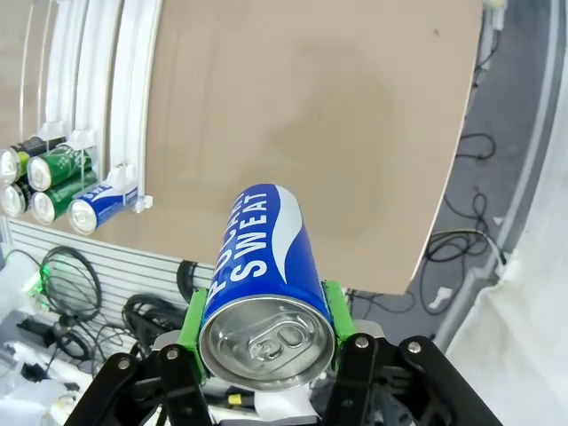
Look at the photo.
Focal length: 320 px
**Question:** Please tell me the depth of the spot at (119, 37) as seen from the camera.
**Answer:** approx. 40.2 cm

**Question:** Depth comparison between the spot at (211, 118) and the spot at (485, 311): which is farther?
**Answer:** the spot at (485, 311)

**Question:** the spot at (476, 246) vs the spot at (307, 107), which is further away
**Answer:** the spot at (476, 246)

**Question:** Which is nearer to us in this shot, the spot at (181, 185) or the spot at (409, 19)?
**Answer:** the spot at (409, 19)

